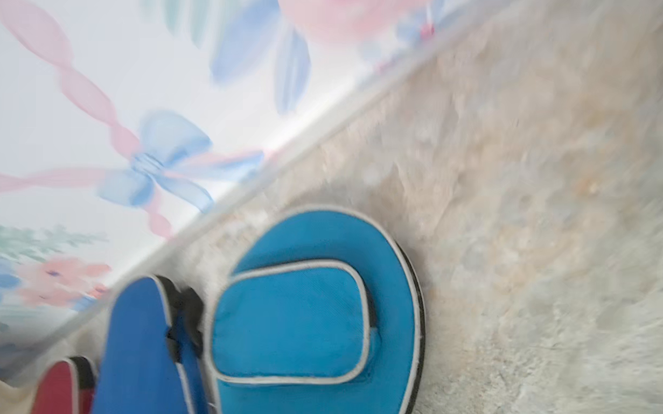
**What is the distance between the camera and the teal case seen at 311,367? Give it in mm. Answer in a sentence.**
The distance from the camera to the teal case seen at 311,367 comes out to 228 mm.

**How far away does the surface at 30,317 sit from the point where this was shot? Give it in mm. Answer in a sentence.**
The estimated depth of the surface at 30,317 from the camera is 492 mm.

**The teal case seen at 311,367 to the surface at 509,348, how far? Give it in mm. Answer in a sentence.**
As the crow flies, the teal case seen at 311,367 to the surface at 509,348 is 122 mm.

**Need the closer of the surface at 509,348 and the surface at 163,384 to the camera. Answer in a sentence.**
Of the surface at 509,348 and the surface at 163,384, the one in front from the camera's view is the surface at 509,348.

